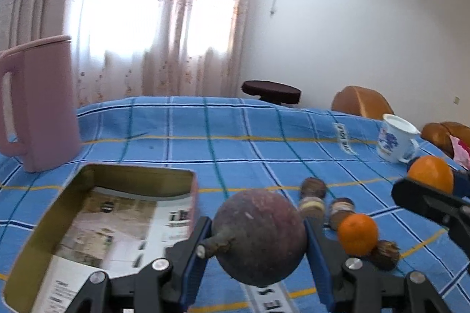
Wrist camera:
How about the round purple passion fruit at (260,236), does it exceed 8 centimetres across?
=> No.
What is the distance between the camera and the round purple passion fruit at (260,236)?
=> 9.1 centimetres.
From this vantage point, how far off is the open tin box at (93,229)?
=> 18.5 centimetres.
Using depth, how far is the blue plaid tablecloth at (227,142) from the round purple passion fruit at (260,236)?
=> 33.5 centimetres.
